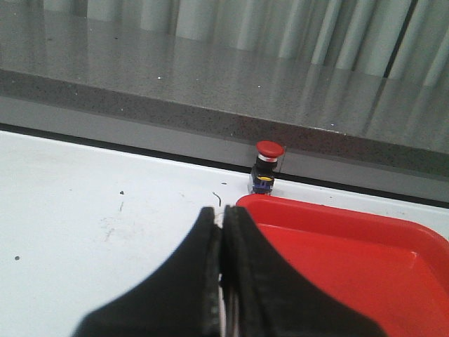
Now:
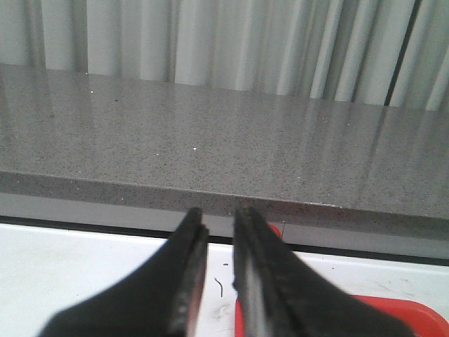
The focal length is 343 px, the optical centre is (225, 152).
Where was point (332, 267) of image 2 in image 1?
[331, 197]
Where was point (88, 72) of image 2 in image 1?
[86, 17]
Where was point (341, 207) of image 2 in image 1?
[345, 134]
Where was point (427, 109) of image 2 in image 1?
[425, 84]
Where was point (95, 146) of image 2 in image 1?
[94, 64]
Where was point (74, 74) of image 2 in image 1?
[72, 16]
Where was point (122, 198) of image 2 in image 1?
[122, 108]
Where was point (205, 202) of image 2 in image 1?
[208, 120]
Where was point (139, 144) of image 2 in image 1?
[140, 69]
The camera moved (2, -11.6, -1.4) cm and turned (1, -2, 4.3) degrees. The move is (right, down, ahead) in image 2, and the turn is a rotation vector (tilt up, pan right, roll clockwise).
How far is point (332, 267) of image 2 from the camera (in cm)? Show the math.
Same point in image 1: (331, 197)
Lens distortion: small
Without the rotation = (331, 197) rotated by (-1, 2, -4.3) degrees = (348, 195)
Disparity in y = 195 − 267 = -72 px
Pixels from centre = 195 − 152 = 43 px
Depth = (focal length × move down − pixels from centre × move ahead) / disparity = (343 × (-11.6) − 43 × (-1.4)) / (-72) = (-3978.8 − (-60.2)) / (-72) = -3918.6 / (-72) = 54.4 cm
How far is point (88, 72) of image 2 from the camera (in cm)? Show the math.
Same point in image 1: (86, 17)
Lens distortion: small
Without the rotation = (86, 17) rotated by (-1, 2, -4.3) degrees = (91, 36)
Disparity in y = 36 − 72 = -36 px
Pixels from centre = 36 − 152 = -116 px
Depth = (focal length × move down − pixels from centre × move ahead) / disparity = (343 × (-11.6) − (-116) × (-1.4)) / (-36) = (-3978.8 − 162.4) / (-36) = -4141.2 / (-36) = 115.0 cm
